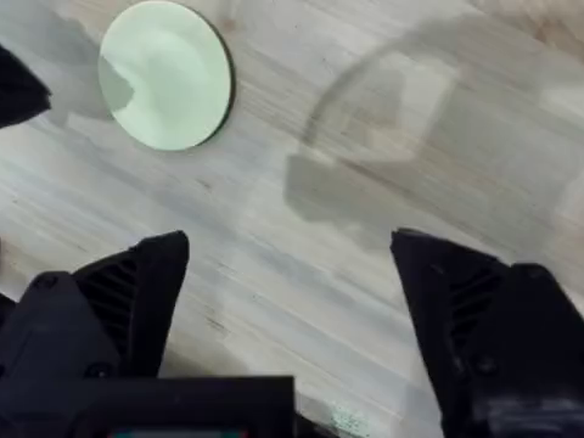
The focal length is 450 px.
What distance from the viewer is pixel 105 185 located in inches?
16.06

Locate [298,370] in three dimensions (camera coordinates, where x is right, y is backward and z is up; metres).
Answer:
(0.006, -0.426, -0.144)

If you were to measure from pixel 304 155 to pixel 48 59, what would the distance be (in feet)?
0.781

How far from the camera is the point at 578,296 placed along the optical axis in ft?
1.116

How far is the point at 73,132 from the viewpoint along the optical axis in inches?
15.61

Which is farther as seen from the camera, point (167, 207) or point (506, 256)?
point (167, 207)

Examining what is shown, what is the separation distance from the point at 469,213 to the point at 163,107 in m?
0.255

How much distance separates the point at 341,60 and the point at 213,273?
0.217 meters

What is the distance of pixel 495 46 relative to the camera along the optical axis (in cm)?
29.7

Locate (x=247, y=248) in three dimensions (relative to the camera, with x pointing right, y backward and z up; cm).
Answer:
(-3.9, -39.5, -2.6)

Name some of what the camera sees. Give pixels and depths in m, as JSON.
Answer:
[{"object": "cream-yellow plate", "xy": [166, 74], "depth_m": 0.353}]

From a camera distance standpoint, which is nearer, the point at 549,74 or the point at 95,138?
the point at 549,74

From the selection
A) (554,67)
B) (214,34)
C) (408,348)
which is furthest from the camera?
(408,348)

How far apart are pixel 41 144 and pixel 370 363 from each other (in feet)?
1.189

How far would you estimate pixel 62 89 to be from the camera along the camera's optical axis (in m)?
0.385

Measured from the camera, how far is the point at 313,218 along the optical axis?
37.0 centimetres

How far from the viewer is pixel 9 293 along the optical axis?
1.587 feet

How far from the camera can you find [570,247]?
32.9cm
